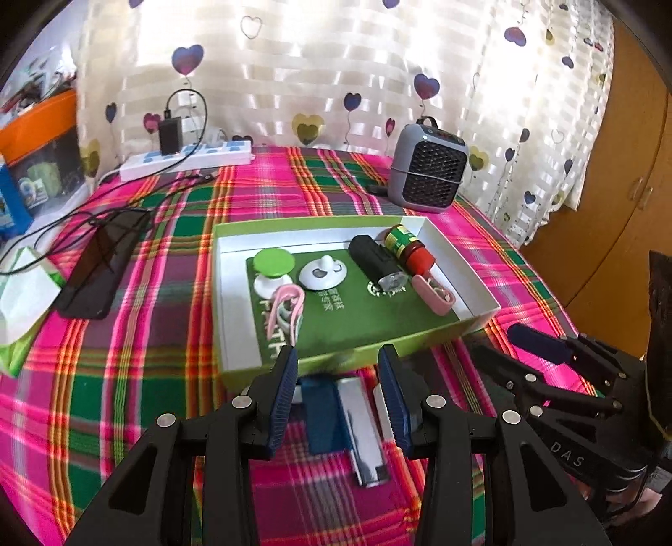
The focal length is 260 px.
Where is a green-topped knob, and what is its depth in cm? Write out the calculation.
Pixel: (271, 265)
Edges: (252, 263), (295, 263)
Apparent span = 295 - 252 = 43 px
Real span ≈ 3.4 cm
Depth = focal length · real span / apparent span = 260 · 3.4 / 43 = 20.6 cm
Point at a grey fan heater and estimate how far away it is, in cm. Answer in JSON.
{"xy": [429, 168], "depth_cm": 31.7}
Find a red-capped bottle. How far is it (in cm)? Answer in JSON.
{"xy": [409, 248], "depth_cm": 25.2}
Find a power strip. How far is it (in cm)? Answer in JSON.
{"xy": [190, 162], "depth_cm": 35.2}
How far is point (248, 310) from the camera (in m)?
0.197
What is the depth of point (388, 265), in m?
0.235
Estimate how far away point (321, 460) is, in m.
0.133
